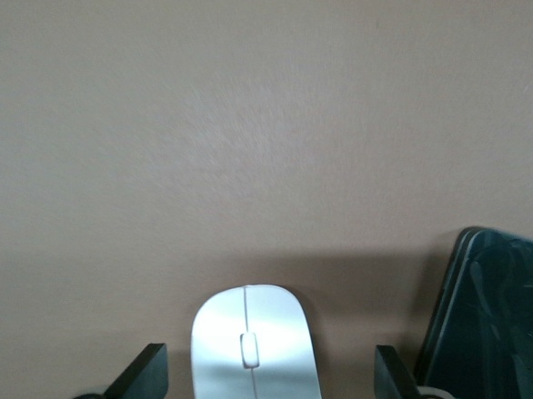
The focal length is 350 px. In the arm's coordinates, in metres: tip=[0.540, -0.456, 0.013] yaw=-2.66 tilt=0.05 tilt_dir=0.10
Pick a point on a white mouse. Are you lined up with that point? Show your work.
White mouse: pixel (253, 361)
Spot straight below the gripper: (271, 353)
Gap right in the picture ≈ -0.008 m
Gap up in the picture ≈ -0.003 m
Picture right, in the arm's axes = (cos(yaw), sin(yaw)) = (cos(-2.66), sin(-2.66)) = (-0.886, -0.463)
Picture up, in the arm's axes = (-sin(yaw), cos(yaw)) = (0.463, -0.886)
Move = gap right × picture right + gap up × picture up = -0.008 × (-0.886, -0.463) + (-0.003) × (0.463, -0.886) = (0.006, 0.006) m
New position = tip + move = (0.540, -0.456) + (0.006, 0.006) = (0.546, -0.450) m
Length of the move = √(0.006² + 0.006²) = 0.008 m
Lined up (within 0.02 m)? 0.008 < 0.02, so yes
